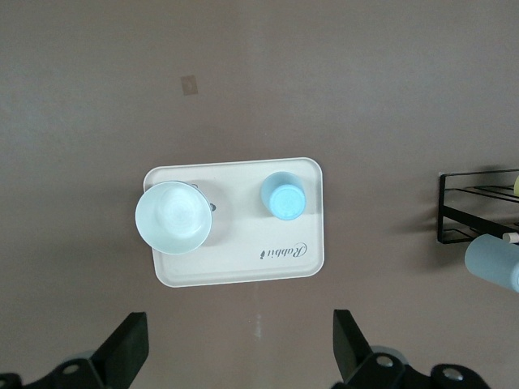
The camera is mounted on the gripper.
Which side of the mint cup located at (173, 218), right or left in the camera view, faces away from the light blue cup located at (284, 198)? left
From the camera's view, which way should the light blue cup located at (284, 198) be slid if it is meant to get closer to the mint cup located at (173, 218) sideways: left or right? left
